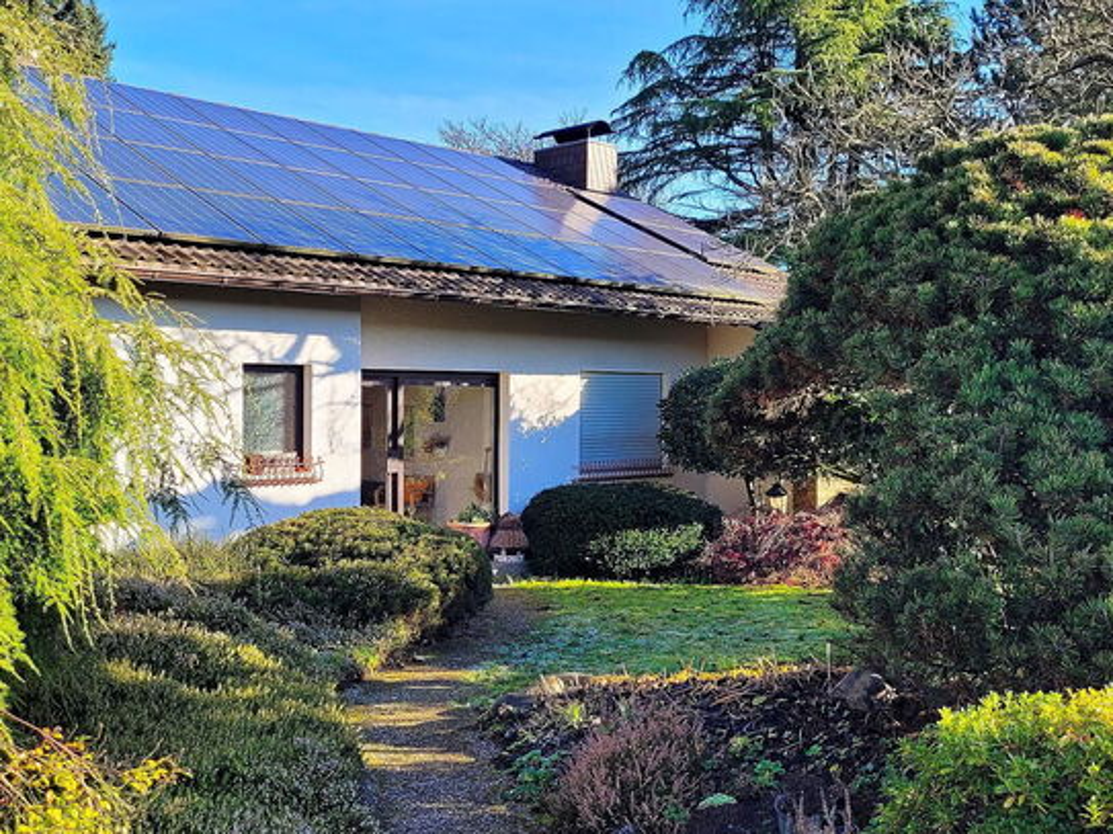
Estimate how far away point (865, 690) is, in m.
5.598
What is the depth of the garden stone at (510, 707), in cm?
662.5
